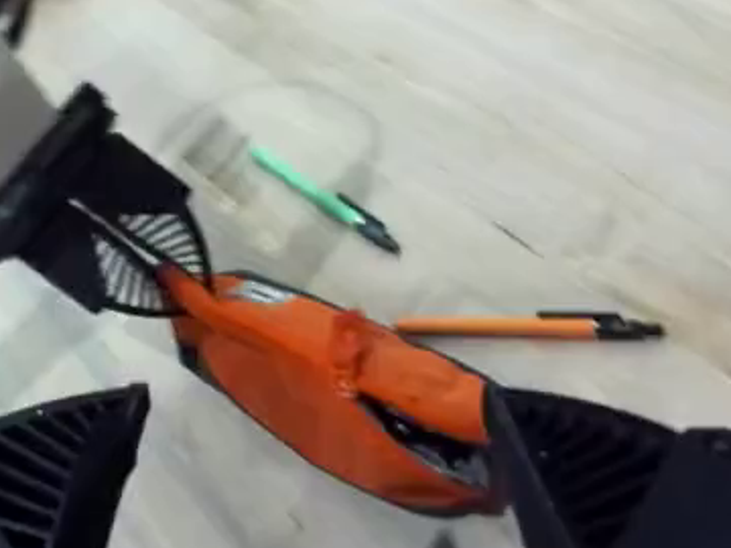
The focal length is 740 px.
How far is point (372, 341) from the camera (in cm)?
36.4
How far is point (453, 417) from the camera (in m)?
0.339
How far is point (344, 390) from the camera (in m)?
0.345
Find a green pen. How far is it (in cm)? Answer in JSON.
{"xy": [334, 203], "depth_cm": 49.1}
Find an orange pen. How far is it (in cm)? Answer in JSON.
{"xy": [573, 325], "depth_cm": 40.2}
